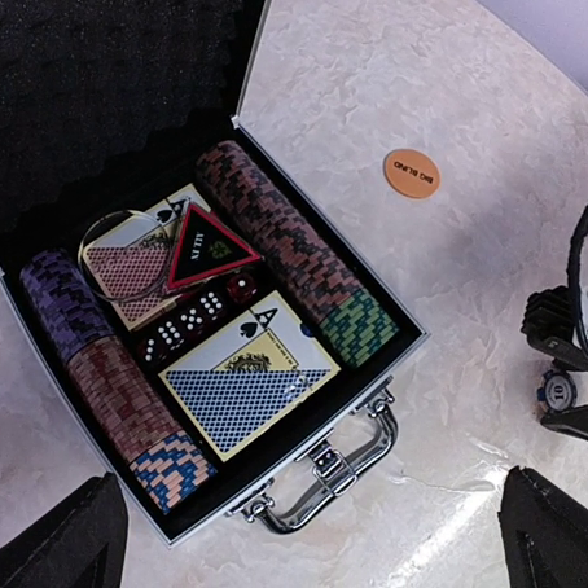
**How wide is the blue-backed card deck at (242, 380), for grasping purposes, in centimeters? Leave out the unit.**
8.8

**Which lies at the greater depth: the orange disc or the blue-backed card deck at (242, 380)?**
orange disc

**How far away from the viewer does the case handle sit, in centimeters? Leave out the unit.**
25.9

